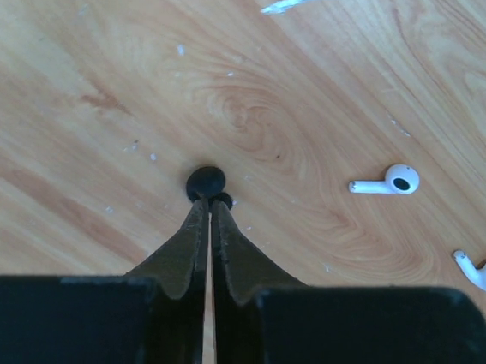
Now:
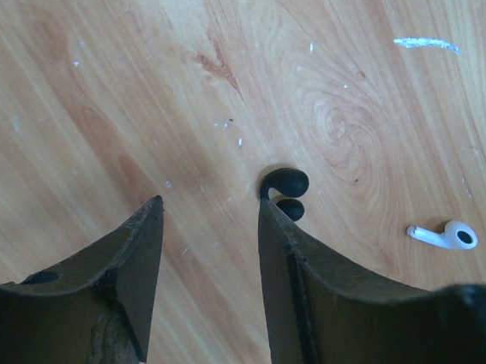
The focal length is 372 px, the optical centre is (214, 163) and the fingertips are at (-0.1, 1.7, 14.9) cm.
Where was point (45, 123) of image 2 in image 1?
out of view
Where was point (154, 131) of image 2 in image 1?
[77, 171]
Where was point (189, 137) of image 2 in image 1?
[107, 167]
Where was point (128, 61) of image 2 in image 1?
[27, 122]
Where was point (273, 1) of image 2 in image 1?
[124, 21]
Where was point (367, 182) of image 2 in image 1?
[290, 155]
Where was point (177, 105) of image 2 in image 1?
[84, 145]
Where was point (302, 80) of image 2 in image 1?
[185, 84]
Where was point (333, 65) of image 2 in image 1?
[209, 59]
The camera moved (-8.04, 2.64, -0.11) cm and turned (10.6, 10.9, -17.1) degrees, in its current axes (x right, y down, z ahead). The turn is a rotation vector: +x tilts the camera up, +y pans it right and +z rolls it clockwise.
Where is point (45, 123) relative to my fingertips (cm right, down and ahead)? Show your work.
In image 1: out of view, so can't triangulate
Depth by eye ≈ 17.0 cm
Right of the camera = (x − centre x) × depth / focal length = (45 − 214) × 17.0 / 372 = -7.7 cm
Down from the camera = (y − centre y) × depth / focal length = (123 − 163) × 17.0 / 372 = -1.8 cm
From the fingertips = (right, down, depth) − fingertips = (-7.7, -1.8, 17.0) − (-0.1, 1.7, 14.9) = (-7.6, -3.5, 2.1) cm
Between the fingers? no
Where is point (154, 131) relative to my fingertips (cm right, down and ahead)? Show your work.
In image 1: (77, 171)
Lens distortion: small
Without the rotation = (77, 171) rotated by (-10.6, -10.9, 17.1) degrees = (-18, 187)
Shift in x = -18 − 154 = -172 px
Pixels from centre = -18 − 214 = -232 px
Depth = (focal length × move right − pixels from centre × move ahead) / shift = (372 × (-8.04) − (-232) × (-0.11)) / (-172) = (-2990.88 − 25.52) / (-172) = -3016.4 / (-172) = 17.5 cm
Right of the camera = (x − centre x) × depth / focal length = (154 − 214) × 17.5 / 372 = -2.8 cm
Down from the camera = (y − centre y) × depth / focal length = (131 − 163) × 17.5 / 372 = -1.5 cm
From the fingertips = (right, down, depth) − fingertips = (-2.8, -1.5, 17.5) − (-0.1, 1.7, 14.9) = (-2.7, -3.2, 2.6) cm
Between the fingers? no
